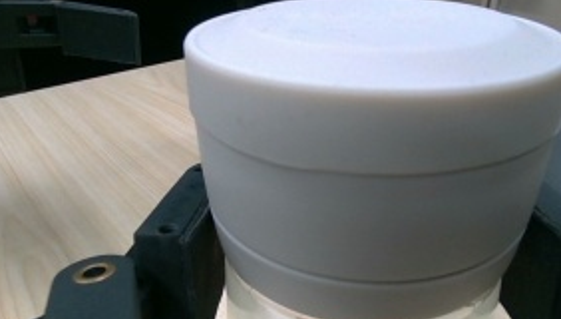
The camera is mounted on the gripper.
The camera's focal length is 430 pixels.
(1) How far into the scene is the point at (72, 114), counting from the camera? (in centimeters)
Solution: 42.0 cm
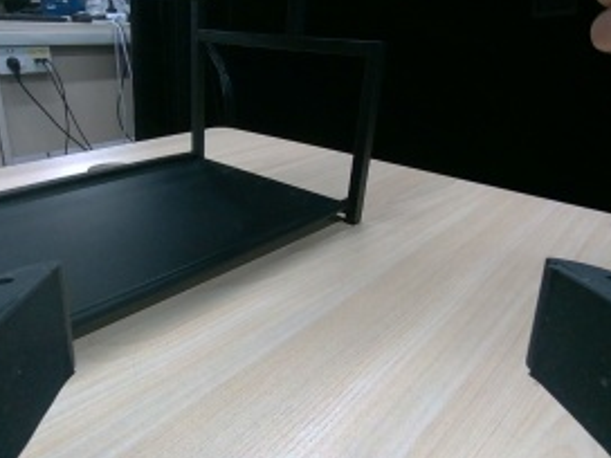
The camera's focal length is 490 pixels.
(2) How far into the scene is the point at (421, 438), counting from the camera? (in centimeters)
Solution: 20.5 cm
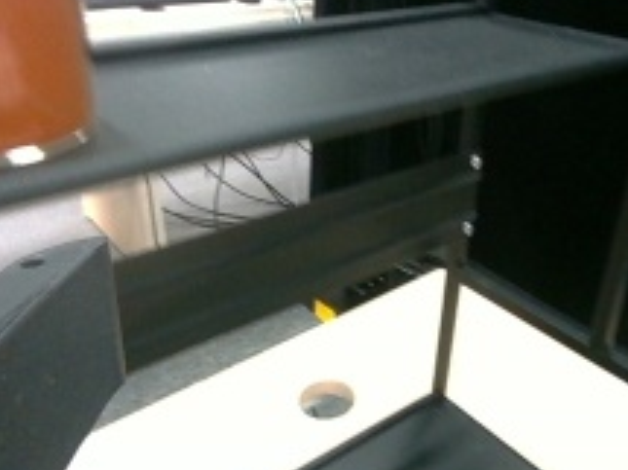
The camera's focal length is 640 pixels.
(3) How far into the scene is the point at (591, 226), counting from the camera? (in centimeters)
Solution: 116.1 cm
